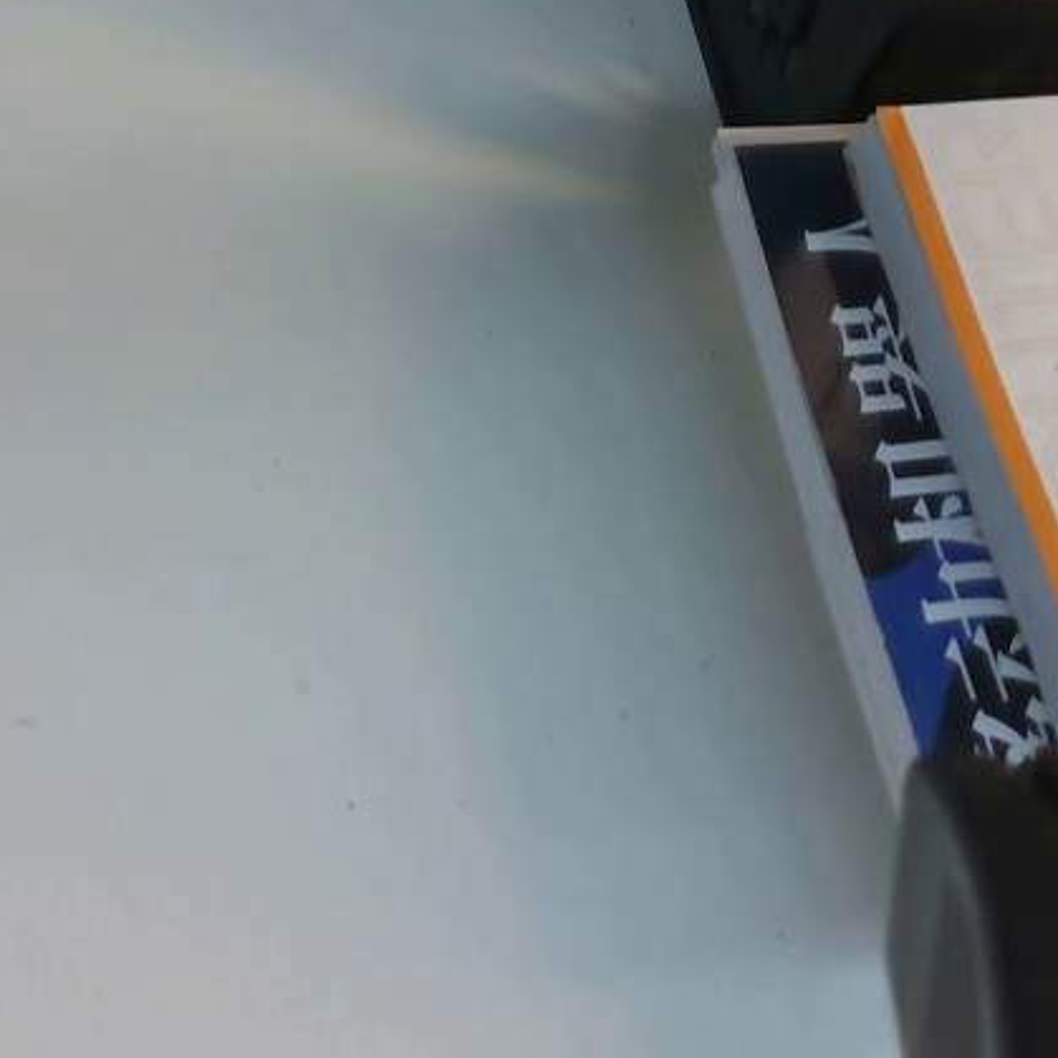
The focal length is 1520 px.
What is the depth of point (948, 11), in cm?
35.2
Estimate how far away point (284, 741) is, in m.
0.346
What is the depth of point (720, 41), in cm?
44.4
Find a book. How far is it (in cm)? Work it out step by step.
Pixel: (933, 647)
Endpoints: (793, 474), (937, 426)
Apparent size = sqrt((937 - 793)^2 + (474 - 426)^2) = 152 px
True size ≈ 3.2 cm
Distance = focal length * true size / apparent size = 1520 * 3.2 / 152 = 32.0 cm
